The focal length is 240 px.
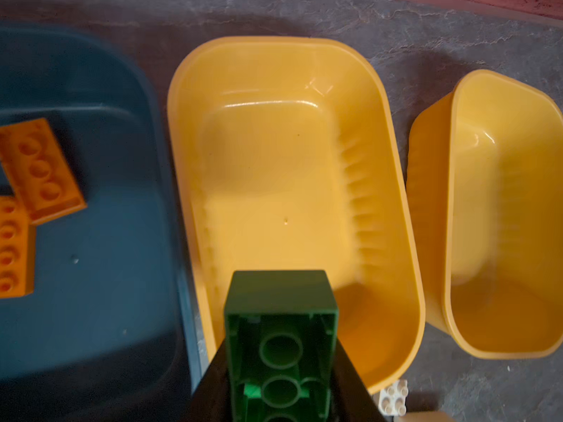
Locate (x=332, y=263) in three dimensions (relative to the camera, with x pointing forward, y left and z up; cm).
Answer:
(23.7, -5.0, -4.8)

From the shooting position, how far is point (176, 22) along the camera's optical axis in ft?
0.692

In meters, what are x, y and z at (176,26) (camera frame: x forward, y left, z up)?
(0.211, 0.094, 0.155)

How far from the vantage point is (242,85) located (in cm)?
19.4

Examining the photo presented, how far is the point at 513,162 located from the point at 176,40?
395mm

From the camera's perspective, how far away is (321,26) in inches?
10.00

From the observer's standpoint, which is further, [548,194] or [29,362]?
[548,194]

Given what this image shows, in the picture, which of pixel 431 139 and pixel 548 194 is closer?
pixel 431 139

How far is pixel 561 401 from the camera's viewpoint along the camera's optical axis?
1.066ft

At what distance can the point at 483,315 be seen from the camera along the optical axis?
0.281 metres

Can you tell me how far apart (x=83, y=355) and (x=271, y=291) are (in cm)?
19.2

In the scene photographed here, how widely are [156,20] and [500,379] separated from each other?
0.522 m

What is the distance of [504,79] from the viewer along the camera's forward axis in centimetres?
23.1

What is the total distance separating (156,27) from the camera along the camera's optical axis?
206 millimetres

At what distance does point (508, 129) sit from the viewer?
0.939 feet

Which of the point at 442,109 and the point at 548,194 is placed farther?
the point at 548,194

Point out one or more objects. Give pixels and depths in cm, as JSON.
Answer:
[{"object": "teal container", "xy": [89, 255], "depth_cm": 17.9}, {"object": "green lego brick", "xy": [280, 351], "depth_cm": 7.3}]

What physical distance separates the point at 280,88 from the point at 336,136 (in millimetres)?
72
